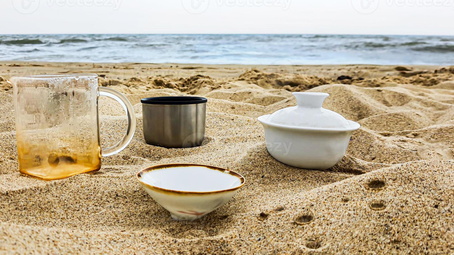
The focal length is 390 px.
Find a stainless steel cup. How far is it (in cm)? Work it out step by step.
Position in the image: (174, 121)
Endpoints: (142, 120), (205, 122)
Apparent span = sqrt((205 - 142)**2 + (122 - 120)**2) = 63 px
Actual span ~ 7.8 cm
Depth = focal length * actual span / apparent span = 390 * 7.8 / 63 = 48.3 cm
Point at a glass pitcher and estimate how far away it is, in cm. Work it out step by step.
Position in the image: (62, 125)
Endpoints: (15, 106), (126, 146)
Apparent span = sqrt((126 - 15)**2 + (146 - 106)**2) = 118 px
Actual span ~ 11.1 cm
Depth = focal length * actual span / apparent span = 390 * 11.1 / 118 = 36.7 cm
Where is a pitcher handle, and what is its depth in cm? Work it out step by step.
Position in the image: (129, 117)
Endpoints: (117, 91), (122, 150)
Apparent span = sqrt((122 - 117)**2 + (150 - 91)**2) = 59 px
Actual span ~ 6.1 cm
Depth = focal length * actual span / apparent span = 390 * 6.1 / 59 = 40.3 cm
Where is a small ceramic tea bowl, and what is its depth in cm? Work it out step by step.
Position in the image: (189, 187)
Endpoints: (142, 185), (241, 186)
Apparent span = sqrt((241 - 142)**2 + (186 - 185)**2) = 99 px
Actual span ~ 8.6 cm
Depth = focal length * actual span / apparent span = 390 * 8.6 / 99 = 33.9 cm
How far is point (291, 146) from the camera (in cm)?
40.6
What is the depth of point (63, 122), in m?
0.37
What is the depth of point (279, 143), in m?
0.42
